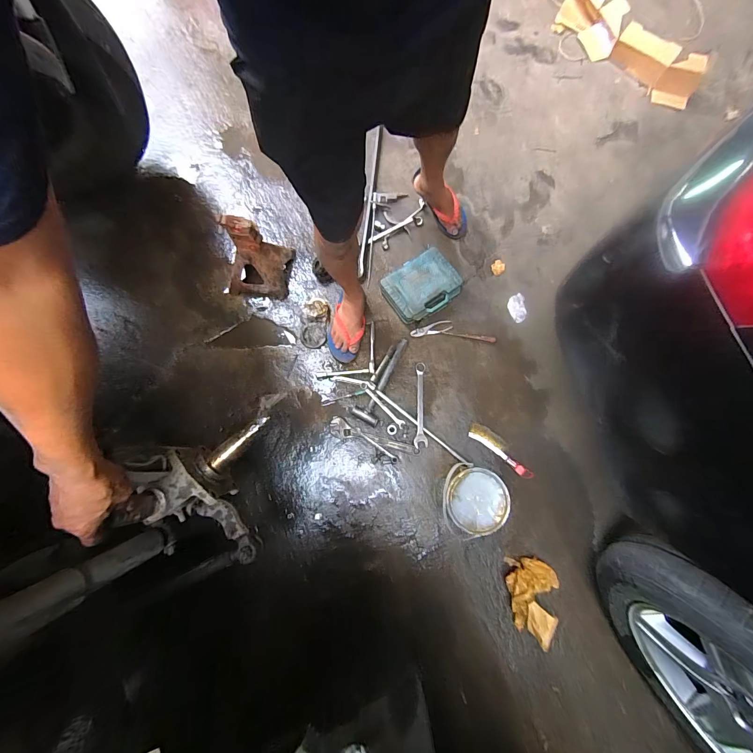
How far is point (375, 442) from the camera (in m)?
1.095
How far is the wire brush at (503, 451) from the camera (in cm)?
110.6
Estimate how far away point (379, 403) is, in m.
1.112
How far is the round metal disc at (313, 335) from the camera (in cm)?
116.9
